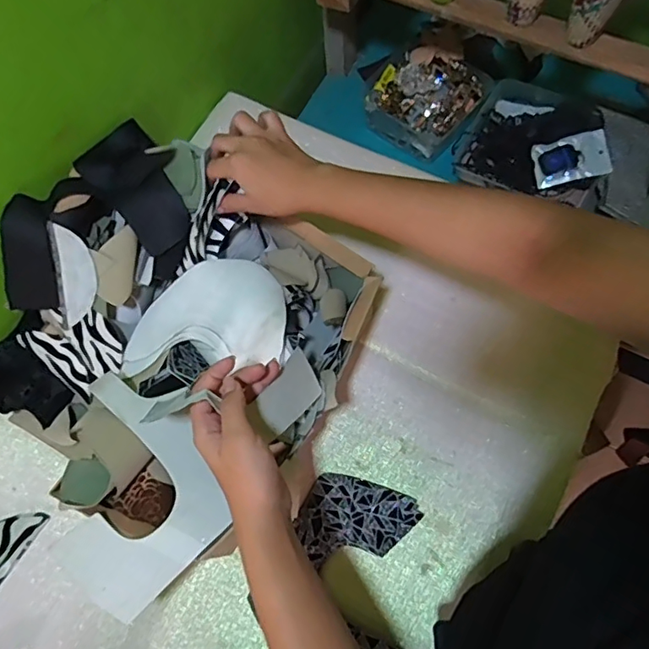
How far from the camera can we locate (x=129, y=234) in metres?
0.538

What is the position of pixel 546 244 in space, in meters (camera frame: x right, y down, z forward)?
(0.153, -0.055, 0.368)

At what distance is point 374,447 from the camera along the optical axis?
1.936ft

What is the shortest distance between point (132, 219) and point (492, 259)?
1.158ft

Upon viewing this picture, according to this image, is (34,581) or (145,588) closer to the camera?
(145,588)

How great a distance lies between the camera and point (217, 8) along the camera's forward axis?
0.672 m

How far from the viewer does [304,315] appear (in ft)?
1.969

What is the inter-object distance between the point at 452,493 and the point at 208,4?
644mm

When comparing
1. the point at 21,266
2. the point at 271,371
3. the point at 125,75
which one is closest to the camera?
the point at 271,371

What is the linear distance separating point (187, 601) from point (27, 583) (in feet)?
0.558

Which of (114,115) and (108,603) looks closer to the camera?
(108,603)

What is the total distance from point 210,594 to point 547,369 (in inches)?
17.16

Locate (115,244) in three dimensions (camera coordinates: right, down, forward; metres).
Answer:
(-0.208, -0.080, 0.533)

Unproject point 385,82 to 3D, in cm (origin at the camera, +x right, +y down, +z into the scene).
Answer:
(9.8, -38.8, 85.3)

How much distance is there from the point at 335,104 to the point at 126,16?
0.457 meters

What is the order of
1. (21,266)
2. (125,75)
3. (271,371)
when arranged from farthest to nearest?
(125,75), (21,266), (271,371)

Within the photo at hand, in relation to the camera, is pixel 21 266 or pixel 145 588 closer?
pixel 145 588

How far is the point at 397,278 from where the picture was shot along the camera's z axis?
64.8cm

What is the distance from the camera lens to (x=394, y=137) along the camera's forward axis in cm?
85.9

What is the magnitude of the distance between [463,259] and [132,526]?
0.365 meters

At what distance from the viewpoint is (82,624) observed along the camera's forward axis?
0.540 meters

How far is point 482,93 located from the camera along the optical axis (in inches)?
32.91

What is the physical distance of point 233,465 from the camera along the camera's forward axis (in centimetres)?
37.8
